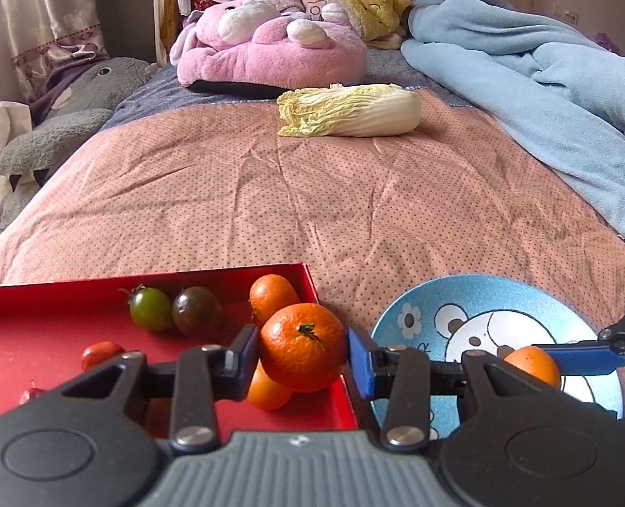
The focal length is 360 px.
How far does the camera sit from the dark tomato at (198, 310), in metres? Its depth is about 0.225 metres.
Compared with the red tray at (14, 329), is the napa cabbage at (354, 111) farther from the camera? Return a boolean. True
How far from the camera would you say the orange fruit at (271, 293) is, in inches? Its depth is about 9.3 inches.
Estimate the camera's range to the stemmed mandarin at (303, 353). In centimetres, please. The stemmed mandarin at (303, 353) sits about 14.1 centimetres away.
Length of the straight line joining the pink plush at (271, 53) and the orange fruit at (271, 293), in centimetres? Looks like 46.8 centimetres.
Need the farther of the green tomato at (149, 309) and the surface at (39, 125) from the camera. The surface at (39, 125) is further.
